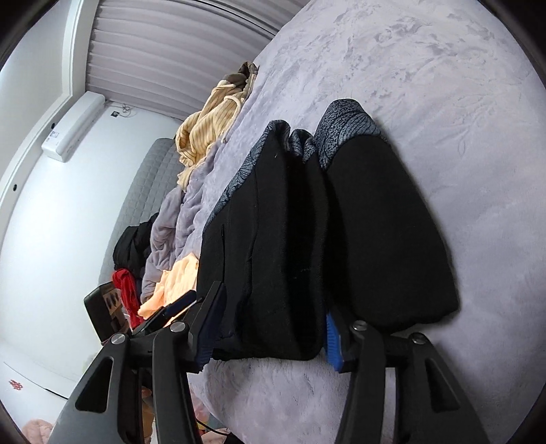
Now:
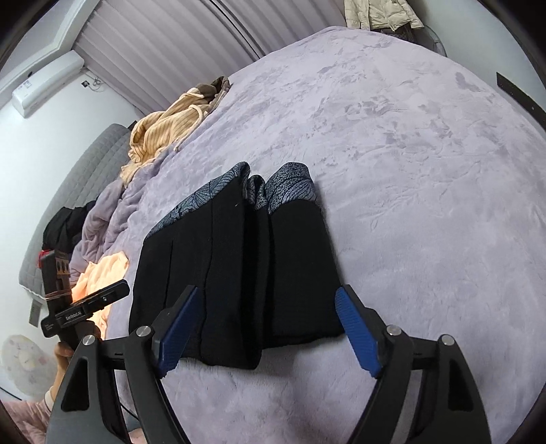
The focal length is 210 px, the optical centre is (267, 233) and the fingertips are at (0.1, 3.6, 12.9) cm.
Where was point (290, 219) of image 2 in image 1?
[354, 163]
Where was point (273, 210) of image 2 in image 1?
[330, 157]
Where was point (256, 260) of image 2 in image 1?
[316, 219]
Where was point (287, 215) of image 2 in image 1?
[348, 159]
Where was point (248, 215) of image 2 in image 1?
[293, 166]
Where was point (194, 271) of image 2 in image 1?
[245, 247]
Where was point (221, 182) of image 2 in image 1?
[260, 144]
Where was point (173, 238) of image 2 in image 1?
[223, 222]
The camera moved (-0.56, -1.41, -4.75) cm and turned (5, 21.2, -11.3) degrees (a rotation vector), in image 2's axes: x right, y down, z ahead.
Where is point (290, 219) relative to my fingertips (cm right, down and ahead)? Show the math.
Match in image 1: (354, 163)
Lens distortion: too large to triangulate
Depth ≈ 17.7 cm
Right of the camera = (x - centre x) × depth / focal length = (290 - 267) × 17.7 / 210 = 1.9 cm
Down from the camera = (y - centre y) × depth / focal length = (219 - 233) × 17.7 / 210 = -1.2 cm
From the fingertips = (right, down, depth) - fingertips = (1.9, -1.2, 17.7) - (0.1, 3.6, 12.9) = (1.8, -4.8, 4.8) cm
Is that point where the fingertips would close? no
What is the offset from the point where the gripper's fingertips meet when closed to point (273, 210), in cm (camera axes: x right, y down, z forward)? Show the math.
Match in image 1: (330, 157)
Lens distortion: too large to triangulate
Depth ≈ 19.0 cm
Right of the camera = (x - centre x) × depth / focal length = (273 - 267) × 19.0 / 210 = 0.5 cm
Down from the camera = (y - centre y) × depth / focal length = (210 - 233) × 19.0 / 210 = -2.1 cm
From the fingertips = (right, down, depth) - fingertips = (0.5, -2.1, 19.0) - (0.1, 3.6, 12.9) = (0.4, -5.7, 6.1) cm
Is that point where the fingertips would close? no
